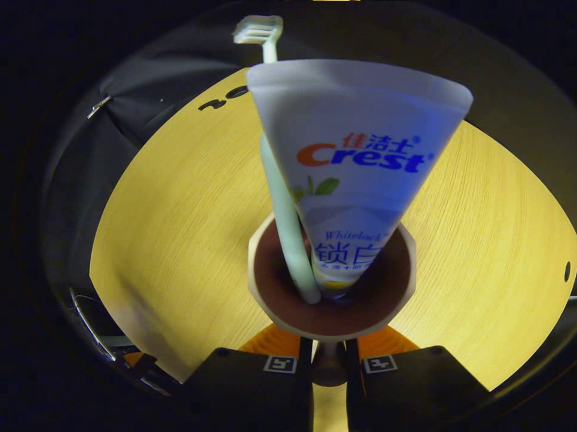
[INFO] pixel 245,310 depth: 18.5 centimeters
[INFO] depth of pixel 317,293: 10.0 centimeters
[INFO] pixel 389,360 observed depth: 5.2 centimeters
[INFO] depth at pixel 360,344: 7.2 centimeters
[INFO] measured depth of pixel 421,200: 17.3 centimeters
